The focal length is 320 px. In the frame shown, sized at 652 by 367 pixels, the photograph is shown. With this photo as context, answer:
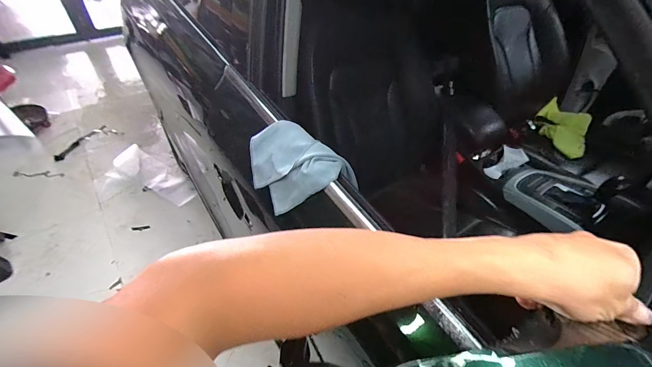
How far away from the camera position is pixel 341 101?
1.025 meters

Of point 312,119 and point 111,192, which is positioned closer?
point 312,119

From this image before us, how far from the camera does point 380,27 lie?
3.378ft

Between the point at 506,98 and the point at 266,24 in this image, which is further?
the point at 506,98

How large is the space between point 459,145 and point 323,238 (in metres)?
1.094

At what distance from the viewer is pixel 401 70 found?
1.100 meters

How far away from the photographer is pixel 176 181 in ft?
6.621

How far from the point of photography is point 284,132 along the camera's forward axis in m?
0.555

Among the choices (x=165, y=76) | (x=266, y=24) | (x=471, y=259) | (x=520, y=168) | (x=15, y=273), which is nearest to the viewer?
(x=471, y=259)

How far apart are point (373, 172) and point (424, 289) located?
3.264 ft

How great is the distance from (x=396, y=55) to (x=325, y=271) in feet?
3.420

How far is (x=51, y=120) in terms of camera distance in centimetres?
210.3

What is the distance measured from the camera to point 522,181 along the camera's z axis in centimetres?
107.9

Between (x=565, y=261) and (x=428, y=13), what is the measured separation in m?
1.129

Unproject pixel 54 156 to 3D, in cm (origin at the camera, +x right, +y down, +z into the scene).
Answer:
(-160.3, -16.0, 186.8)

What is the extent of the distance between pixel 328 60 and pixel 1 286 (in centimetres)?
180.2

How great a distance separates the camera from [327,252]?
0.190 meters

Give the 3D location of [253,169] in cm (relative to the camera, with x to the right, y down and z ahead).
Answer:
(-13.4, -2.7, 58.3)

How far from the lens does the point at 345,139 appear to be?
1075 millimetres

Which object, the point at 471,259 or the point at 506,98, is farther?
the point at 506,98

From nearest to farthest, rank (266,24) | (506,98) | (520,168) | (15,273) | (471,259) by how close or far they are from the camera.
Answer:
(471,259), (266,24), (520,168), (506,98), (15,273)

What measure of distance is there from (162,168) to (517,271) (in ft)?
6.939

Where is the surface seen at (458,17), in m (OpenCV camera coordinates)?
(0.473, -0.593, 1.130)
